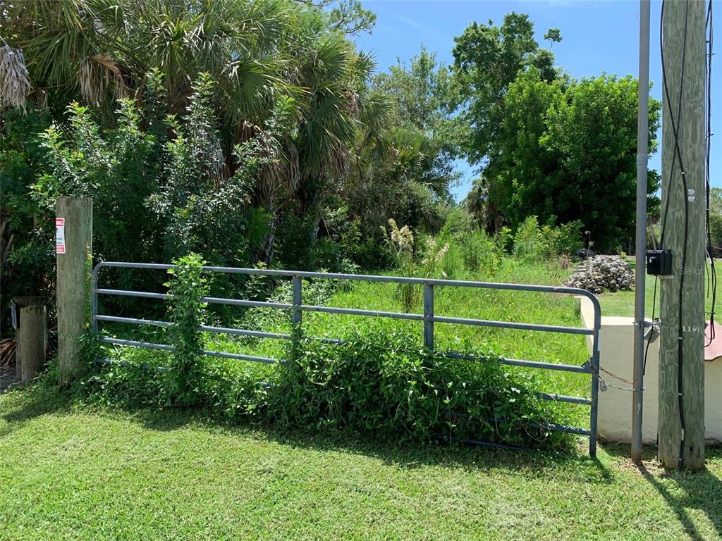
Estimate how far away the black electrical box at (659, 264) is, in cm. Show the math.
Opposite edges: (646, 262), (672, 262)
True size: about 18.3 cm
Size in pixels = 672 - 646 = 26 px
Focal length: about 580 px
Depth = focal length * true size / size in pixels = 580 * 18.3 / 26 = 408.2 cm
